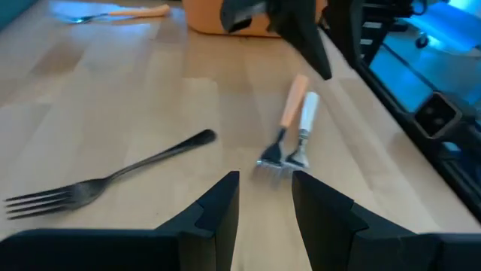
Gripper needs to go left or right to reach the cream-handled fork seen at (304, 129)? right
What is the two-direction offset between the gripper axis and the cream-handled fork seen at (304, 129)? Right 6.0 centimeters / down 3.1 centimeters.
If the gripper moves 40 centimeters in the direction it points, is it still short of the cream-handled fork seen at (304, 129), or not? No.
